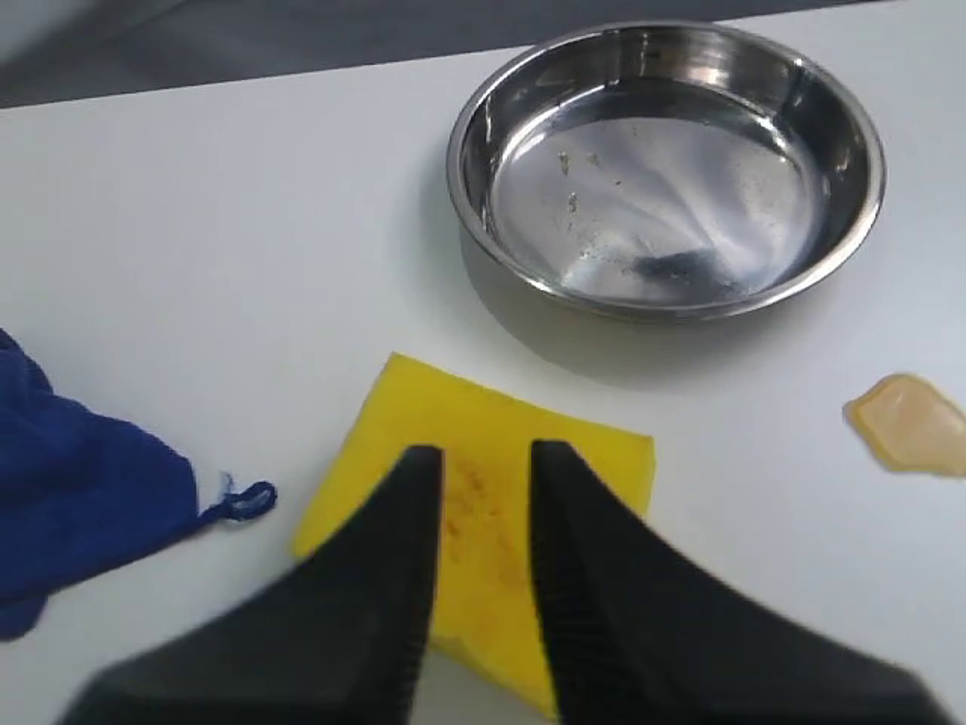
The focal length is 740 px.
Which one, the sponge or the plate at pixel 664,168, is closer to the gripper's fingertips?
Answer:
the sponge
Is the crumpled blue cloth at pixel 76,500 located left or right of the gripper in the camera view?
Answer:
left
